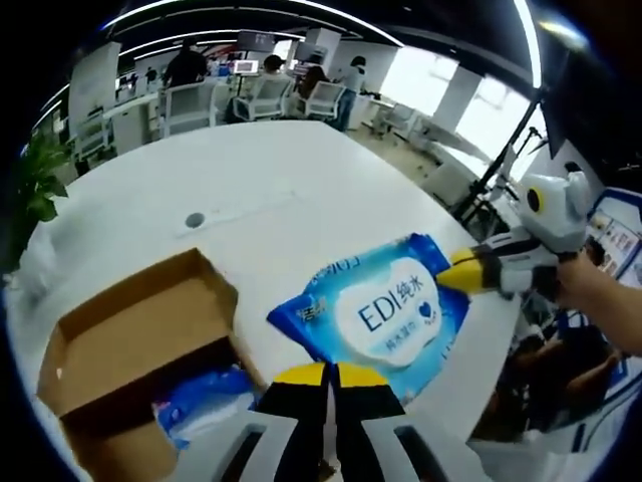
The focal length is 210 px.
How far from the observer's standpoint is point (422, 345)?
14.6 cm

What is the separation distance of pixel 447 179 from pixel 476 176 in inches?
12.24

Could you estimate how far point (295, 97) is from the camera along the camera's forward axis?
2208 mm

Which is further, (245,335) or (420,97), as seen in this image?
(420,97)

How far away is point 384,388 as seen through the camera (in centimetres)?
8.0

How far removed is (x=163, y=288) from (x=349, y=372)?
11.07 inches

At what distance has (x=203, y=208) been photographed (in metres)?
0.359

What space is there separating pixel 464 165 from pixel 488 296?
1.681m

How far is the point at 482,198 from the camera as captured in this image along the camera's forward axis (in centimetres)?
64.0

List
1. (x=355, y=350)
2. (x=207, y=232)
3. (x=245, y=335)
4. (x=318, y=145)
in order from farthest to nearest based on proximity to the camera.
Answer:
(x=318, y=145) → (x=207, y=232) → (x=245, y=335) → (x=355, y=350)

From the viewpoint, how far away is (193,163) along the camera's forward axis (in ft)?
1.468

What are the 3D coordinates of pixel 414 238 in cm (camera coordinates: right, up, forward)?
(8.2, 2.5, 19.7)

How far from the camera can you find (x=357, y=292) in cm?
14.7

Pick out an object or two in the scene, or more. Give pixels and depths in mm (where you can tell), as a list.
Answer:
- cardboard shoe box [140, 346]
- white table [251, 191]: 424 mm

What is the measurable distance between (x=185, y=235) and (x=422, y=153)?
4.730m

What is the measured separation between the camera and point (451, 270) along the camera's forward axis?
7.15 inches

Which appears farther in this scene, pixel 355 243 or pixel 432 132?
pixel 432 132

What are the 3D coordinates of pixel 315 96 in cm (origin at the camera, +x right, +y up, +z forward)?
(-20.8, 211.5, 206.7)
